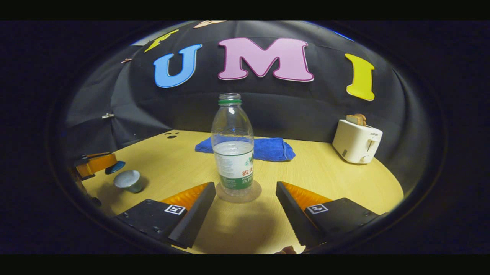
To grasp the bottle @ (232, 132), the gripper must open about 63 millimeters.
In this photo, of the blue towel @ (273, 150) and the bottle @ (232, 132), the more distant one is the blue towel.
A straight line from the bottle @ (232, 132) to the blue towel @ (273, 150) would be 257 millimeters long.
